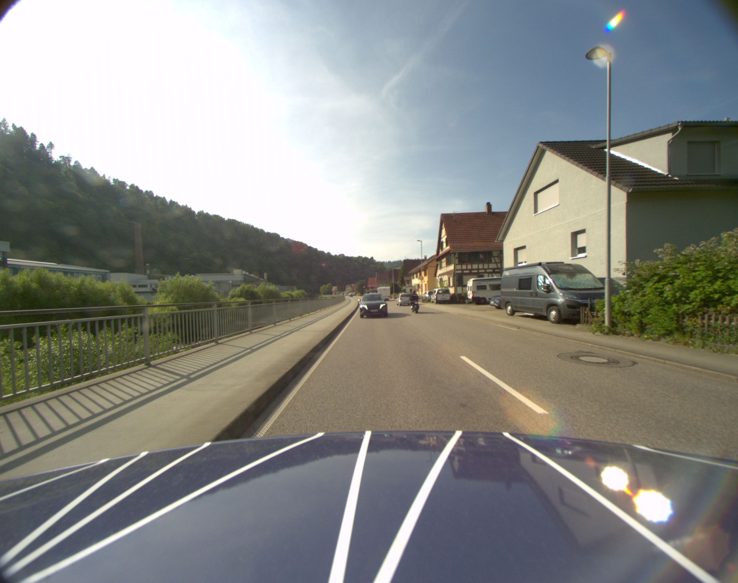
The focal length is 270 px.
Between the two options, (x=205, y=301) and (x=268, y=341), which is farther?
(x=205, y=301)

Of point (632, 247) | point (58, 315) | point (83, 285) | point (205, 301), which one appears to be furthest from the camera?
point (205, 301)

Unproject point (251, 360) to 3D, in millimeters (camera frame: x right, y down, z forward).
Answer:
(-2776, 1645, 6306)

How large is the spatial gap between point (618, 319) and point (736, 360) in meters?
2.57

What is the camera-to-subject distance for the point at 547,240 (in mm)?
14500

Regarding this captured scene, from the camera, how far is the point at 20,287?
26.3 meters

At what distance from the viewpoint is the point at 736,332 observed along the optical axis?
17.0ft

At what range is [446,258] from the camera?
110 feet

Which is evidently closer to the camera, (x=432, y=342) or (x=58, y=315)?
(x=432, y=342)

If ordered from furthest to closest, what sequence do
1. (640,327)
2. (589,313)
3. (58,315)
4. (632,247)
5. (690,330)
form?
(58,315), (632,247), (589,313), (640,327), (690,330)

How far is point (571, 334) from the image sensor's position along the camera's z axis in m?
8.89

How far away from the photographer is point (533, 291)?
11686mm

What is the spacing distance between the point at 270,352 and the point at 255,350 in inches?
21.7

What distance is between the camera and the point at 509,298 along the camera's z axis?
44.2ft

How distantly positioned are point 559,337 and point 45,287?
1733 inches

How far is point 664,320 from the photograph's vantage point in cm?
639

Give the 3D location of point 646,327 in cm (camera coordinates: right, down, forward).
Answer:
(707, 93, 679)

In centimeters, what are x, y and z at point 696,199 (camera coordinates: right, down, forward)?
(1234, -344, 1017)

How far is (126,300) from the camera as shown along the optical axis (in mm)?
36575

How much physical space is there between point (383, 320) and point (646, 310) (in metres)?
11.7

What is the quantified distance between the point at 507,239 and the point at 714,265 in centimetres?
1327

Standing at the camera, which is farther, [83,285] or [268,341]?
[83,285]

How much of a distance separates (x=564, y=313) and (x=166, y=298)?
186 ft
